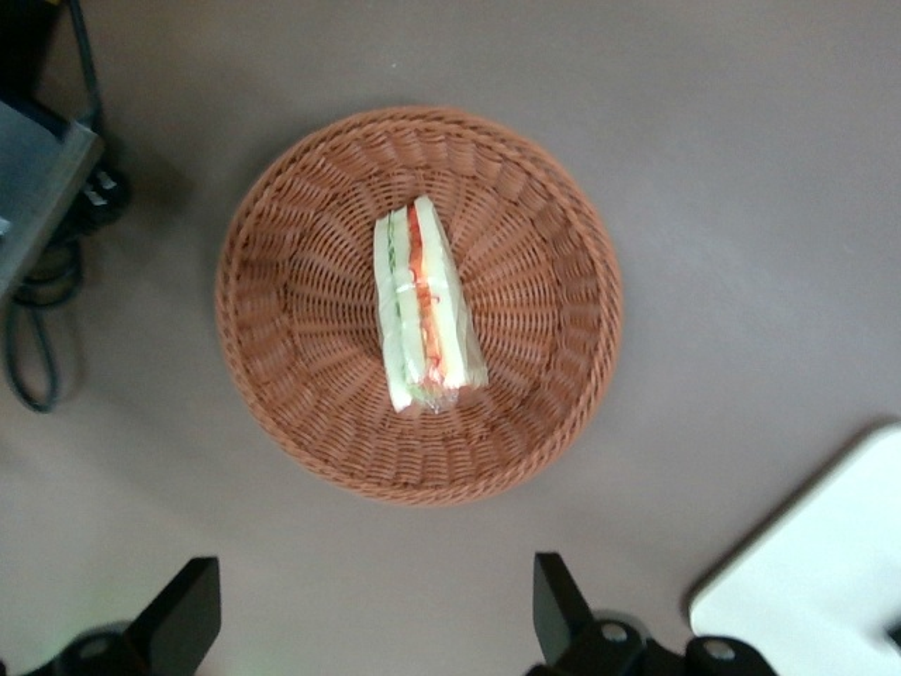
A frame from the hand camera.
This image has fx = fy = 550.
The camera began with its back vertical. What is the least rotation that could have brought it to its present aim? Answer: 74 deg
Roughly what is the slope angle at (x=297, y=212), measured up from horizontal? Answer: 58 deg
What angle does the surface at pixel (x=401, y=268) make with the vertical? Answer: 40 deg
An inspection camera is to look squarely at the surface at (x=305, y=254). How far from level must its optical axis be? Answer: 87 deg
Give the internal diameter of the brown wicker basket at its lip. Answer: 28 cm
